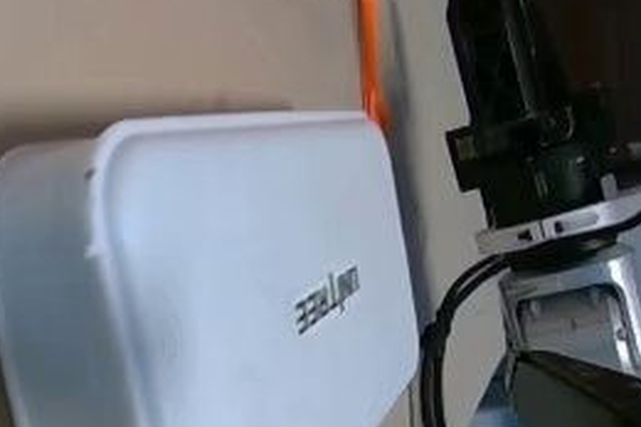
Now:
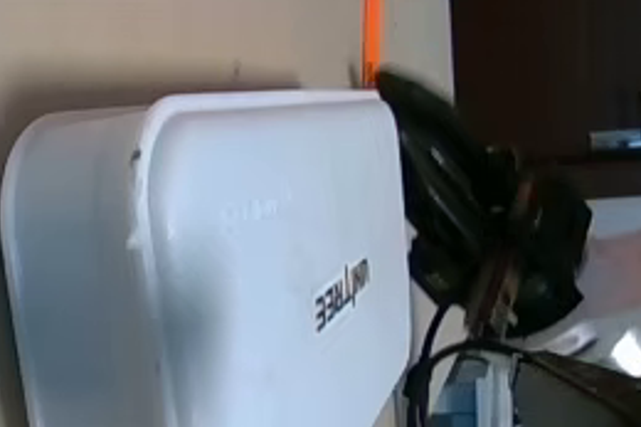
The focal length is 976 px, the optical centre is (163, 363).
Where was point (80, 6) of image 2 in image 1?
[47, 45]
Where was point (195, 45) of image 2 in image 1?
[172, 77]
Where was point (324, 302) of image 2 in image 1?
[305, 307]
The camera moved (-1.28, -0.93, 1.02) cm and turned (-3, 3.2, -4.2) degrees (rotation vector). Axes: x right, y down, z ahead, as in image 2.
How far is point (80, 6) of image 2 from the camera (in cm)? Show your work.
Same point in image 1: (47, 45)
Lens distortion: small
With the camera's turn undone = (47, 45) rotated by (3, -3.2, 4.2) degrees = (15, -25)
Shift in x = 15 − 80 = -65 px
Pixels from centre = 15 − 163 = -148 px
Depth = (focal length × move right − pixels from centre × move ahead) ÷ shift = (976 × (-1.28) − (-148) × 1.02) ÷ (-65) = (-1249.28 − (-150.96)) ÷ (-65) = -1098.32 ÷ (-65) = 16.9 cm
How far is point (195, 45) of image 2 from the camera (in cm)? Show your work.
Same point in image 1: (172, 77)
Lens distortion: small
With the camera's turn undone = (172, 77) rotated by (3, -3.2, 4.2) degrees = (140, 20)
Shift in x = 140 − 195 = -55 px
Pixels from centre = 140 − 163 = -23 px
Depth = (focal length × move right − pixels from centre × move ahead) ÷ shift = (976 × (-1.28) − (-23) × 1.02) ÷ (-55) = (-1249.28 − (-23.46)) ÷ (-55) = -1225.82 ÷ (-55) = 22.3 cm
